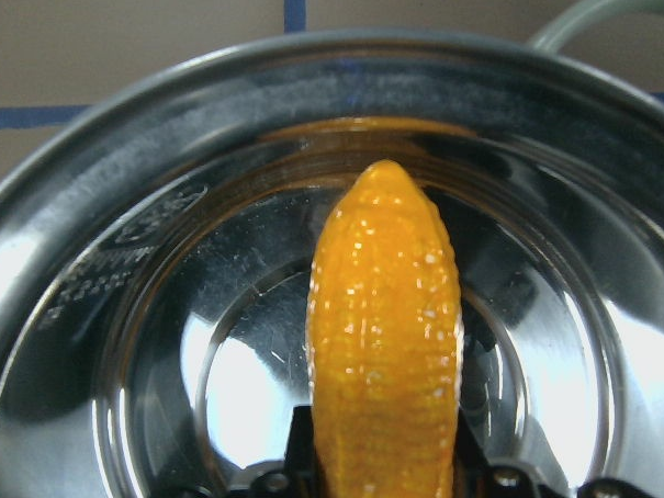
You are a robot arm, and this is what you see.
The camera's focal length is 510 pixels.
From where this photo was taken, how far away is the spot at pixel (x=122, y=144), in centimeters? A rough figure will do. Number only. 12
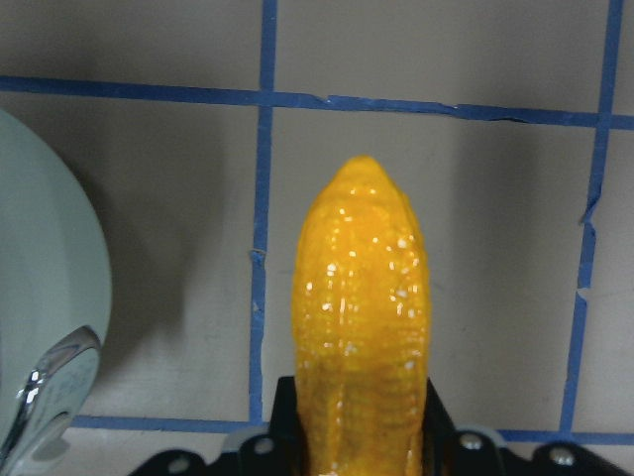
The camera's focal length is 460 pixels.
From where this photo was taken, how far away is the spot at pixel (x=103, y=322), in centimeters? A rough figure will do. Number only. 28
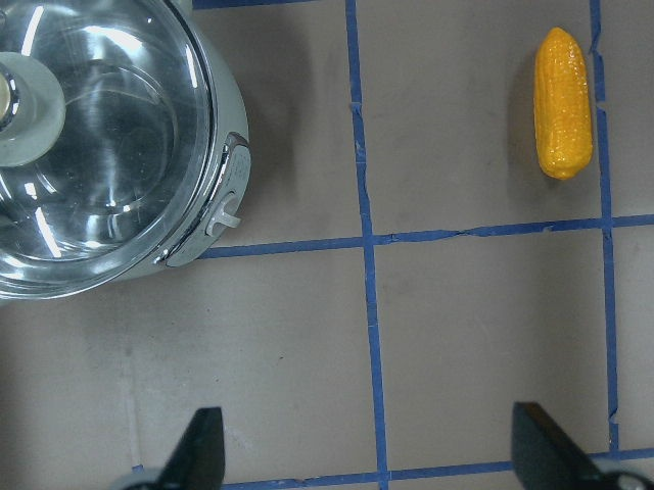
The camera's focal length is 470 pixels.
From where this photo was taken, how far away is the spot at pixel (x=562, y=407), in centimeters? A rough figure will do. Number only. 49
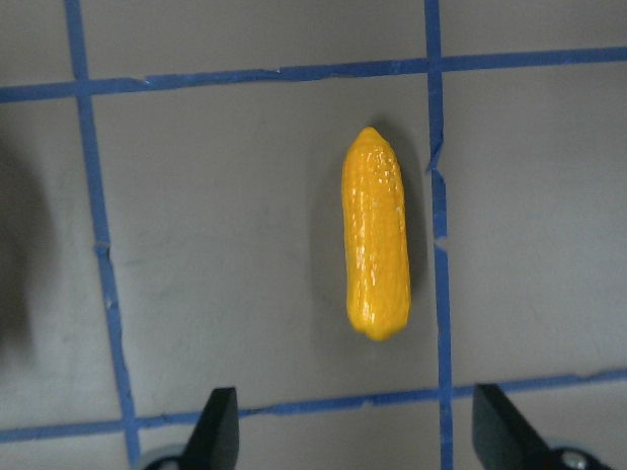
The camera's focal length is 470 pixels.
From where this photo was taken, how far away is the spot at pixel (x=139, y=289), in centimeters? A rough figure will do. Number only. 33
